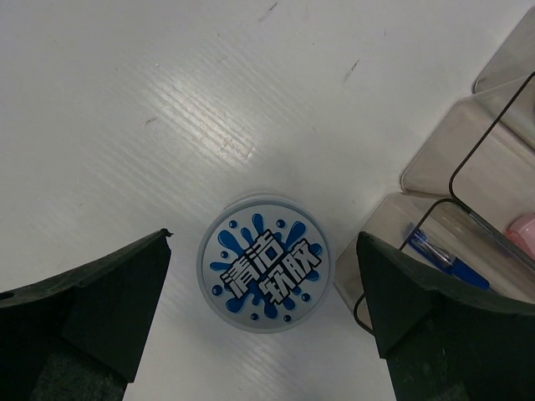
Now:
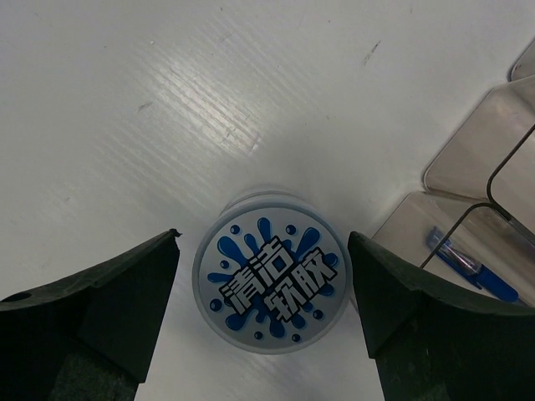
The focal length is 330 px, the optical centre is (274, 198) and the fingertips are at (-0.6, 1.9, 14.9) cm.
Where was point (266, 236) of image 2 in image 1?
[260, 229]
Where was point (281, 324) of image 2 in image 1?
[274, 306]
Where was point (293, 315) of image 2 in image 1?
[284, 298]
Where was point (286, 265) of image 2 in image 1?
[277, 254]
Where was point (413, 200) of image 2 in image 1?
[392, 200]
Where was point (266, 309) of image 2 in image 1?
[260, 293]
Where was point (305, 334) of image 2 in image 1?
[295, 315]
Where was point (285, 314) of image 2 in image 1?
[277, 297]
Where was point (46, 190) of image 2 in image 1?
[62, 197]
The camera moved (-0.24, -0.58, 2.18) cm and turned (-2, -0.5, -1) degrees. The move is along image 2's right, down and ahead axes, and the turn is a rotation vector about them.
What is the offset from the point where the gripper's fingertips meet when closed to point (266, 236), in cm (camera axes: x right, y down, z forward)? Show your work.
Match in image 1: (260, 229)
Lens distortion: small
Without the rotation = (260, 229) rotated by (2, 0.5, 1) degrees = (262, 217)
Shift in y = 217 − 236 = -19 px
Pixels from centre = 217 − 198 = 19 px
Depth = (focal length × move down − pixels from centre × move ahead) ÷ shift = (330 × (-0.58) − 19 × 2.18) ÷ (-19) = (-191.4 − 41.42) ÷ (-19) = -232.82 ÷ (-19) = 12.3 cm
Right of the camera = (x − centre x) × depth ÷ focal length = (266 − 274) × 12.3 ÷ 330 = -0.3 cm
Down from the camera = (y − centre y) × depth ÷ focal length = (236 − 198) × 12.3 ÷ 330 = 1.4 cm
From the fingertips = (right, down, depth) − fingertips = (-0.3, 1.4, 12.3) − (-0.6, 1.9, 14.9) = (0.3, -0.5, -2.6) cm
Between the fingers? no
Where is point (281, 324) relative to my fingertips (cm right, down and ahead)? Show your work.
Match in image 1: (274, 306)
Lens distortion: small
Without the rotation = (274, 306) rotated by (2, 0.5, 1) degrees = (275, 293)
Shift in y = 293 − 324 = -31 px
Pixels from centre = 293 − 198 = 95 px
Depth = (focal length × move down − pixels from centre × move ahead) ÷ shift = (330 × (-0.58) − 95 × 2.18) ÷ (-31) = (-191.4 − 207.1) ÷ (-31) = -398.5 ÷ (-31) = 12.9 cm
Right of the camera = (x − centre x) × depth ÷ focal length = (281 − 274) × 12.9 ÷ 330 = 0.3 cm
Down from the camera = (y − centre y) × depth ÷ focal length = (324 − 198) × 12.9 ÷ 330 = 4.9 cm
From the fingertips = (right, down, depth) − fingertips = (0.3, 4.9, 12.9) − (-0.6, 1.9, 14.9) = (0.9, 3.0, -2.0) cm
Between the fingers? maybe
